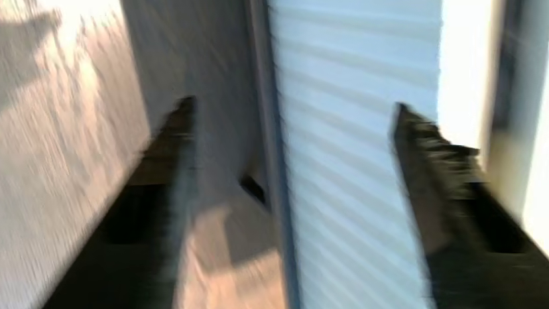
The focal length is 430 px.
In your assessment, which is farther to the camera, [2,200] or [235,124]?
[235,124]

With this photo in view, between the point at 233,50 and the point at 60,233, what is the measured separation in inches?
13.10

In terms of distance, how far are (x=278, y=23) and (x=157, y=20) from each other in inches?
11.28

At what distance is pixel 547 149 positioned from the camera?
245 millimetres

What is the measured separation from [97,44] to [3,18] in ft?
0.322

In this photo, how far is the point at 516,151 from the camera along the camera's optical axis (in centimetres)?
25.6

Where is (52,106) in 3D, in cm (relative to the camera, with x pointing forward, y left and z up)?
(48.9, 26.1, 5.7)

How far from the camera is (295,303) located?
411 millimetres

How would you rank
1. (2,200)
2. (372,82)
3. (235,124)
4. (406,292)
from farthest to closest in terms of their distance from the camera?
(235,124) → (2,200) → (406,292) → (372,82)

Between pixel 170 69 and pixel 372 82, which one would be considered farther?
pixel 170 69

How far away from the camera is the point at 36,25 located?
1.490 ft

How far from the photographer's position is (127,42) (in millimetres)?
510

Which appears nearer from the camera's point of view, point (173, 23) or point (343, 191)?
point (343, 191)

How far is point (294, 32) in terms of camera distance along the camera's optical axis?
0.894 ft

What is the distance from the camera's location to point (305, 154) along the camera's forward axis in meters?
0.314

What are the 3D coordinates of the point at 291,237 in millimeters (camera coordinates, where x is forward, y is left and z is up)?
(374, -14, -71)

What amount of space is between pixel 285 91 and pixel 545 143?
0.533 ft

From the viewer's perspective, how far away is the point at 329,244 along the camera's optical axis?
1.089ft

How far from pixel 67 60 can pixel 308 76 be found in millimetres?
337

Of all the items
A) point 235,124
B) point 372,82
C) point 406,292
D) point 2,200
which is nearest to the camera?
point 372,82

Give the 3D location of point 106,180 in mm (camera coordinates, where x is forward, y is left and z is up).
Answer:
(550, 220, -33)

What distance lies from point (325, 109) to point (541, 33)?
4.85 inches

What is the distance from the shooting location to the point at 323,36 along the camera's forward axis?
251 millimetres
